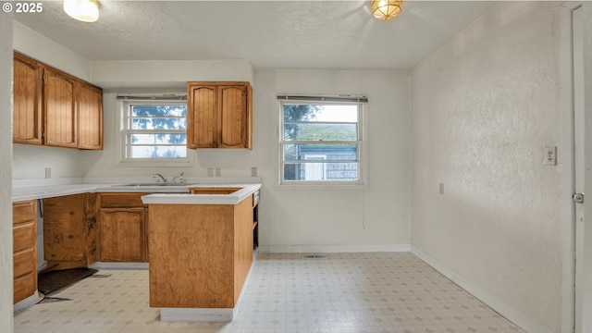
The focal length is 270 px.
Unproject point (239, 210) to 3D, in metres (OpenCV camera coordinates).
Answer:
(-0.46, 0.36, 2.22)

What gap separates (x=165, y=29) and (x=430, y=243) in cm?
370

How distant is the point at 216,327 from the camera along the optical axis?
78.0 inches

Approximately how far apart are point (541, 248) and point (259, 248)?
2.90m

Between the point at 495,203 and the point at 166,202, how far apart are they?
8.46 ft

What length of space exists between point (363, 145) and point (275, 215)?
1574mm

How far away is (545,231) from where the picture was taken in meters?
1.82

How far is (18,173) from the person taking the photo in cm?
284

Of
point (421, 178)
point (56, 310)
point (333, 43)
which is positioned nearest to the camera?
point (56, 310)

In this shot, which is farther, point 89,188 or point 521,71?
point 89,188

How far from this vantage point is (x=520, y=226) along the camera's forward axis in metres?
2.01

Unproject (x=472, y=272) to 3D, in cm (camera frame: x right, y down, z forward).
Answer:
(162, 98, 252)

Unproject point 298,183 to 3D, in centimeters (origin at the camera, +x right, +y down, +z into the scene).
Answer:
(3, 24, 381)

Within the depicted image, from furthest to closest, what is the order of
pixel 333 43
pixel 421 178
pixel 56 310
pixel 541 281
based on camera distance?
pixel 421 178
pixel 333 43
pixel 56 310
pixel 541 281

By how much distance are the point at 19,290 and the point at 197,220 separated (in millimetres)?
1616

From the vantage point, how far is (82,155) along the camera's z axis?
3.68 m

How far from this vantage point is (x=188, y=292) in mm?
2029

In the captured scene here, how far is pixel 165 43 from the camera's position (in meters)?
2.94

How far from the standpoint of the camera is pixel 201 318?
80.7 inches

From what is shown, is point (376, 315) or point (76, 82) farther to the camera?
point (76, 82)

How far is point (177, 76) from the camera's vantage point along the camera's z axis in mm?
3416

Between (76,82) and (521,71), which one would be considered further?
(76,82)

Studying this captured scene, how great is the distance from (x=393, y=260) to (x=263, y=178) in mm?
1982
